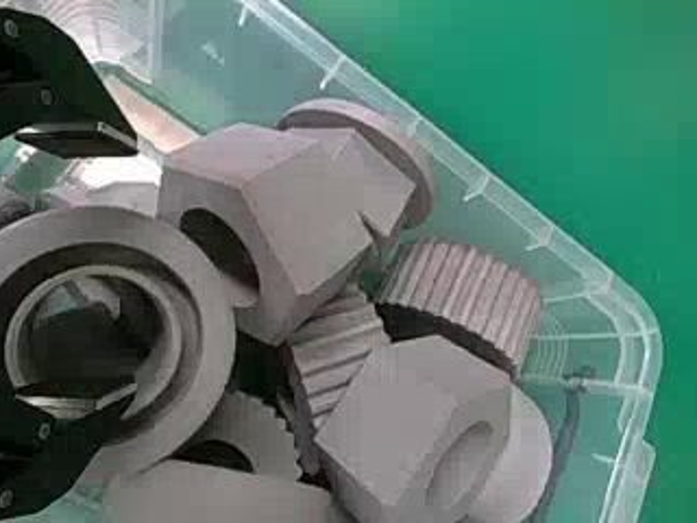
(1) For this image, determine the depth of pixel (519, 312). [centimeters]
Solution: about 28.0cm
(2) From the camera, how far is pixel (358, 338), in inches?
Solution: about 9.5in
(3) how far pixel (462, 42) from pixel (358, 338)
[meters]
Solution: about 0.348m
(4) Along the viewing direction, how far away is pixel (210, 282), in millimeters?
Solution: about 183mm
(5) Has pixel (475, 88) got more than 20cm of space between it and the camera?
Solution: yep
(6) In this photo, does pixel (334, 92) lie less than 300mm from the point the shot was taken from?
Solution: yep
